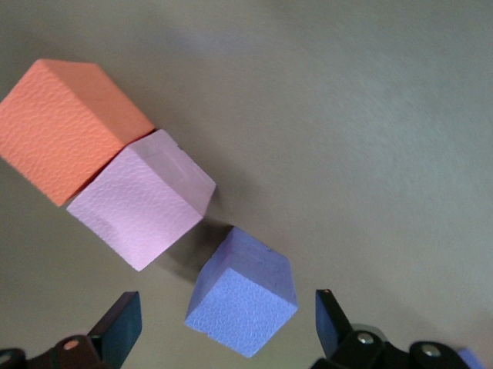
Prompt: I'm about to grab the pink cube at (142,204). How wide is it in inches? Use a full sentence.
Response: Side to side, the width of the pink cube at (142,204) is about 3.2 inches.

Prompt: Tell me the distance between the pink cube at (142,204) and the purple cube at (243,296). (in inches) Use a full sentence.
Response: The estimated distance from the purple cube at (243,296) to the pink cube at (142,204) is 3.5 inches.

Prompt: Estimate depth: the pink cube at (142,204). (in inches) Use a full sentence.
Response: Along the camera's viewing axis, the pink cube at (142,204) is 6.8 inches out.

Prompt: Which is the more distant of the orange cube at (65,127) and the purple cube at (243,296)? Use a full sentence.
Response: Of the orange cube at (65,127) and the purple cube at (243,296), the one with the larger depth is the purple cube.

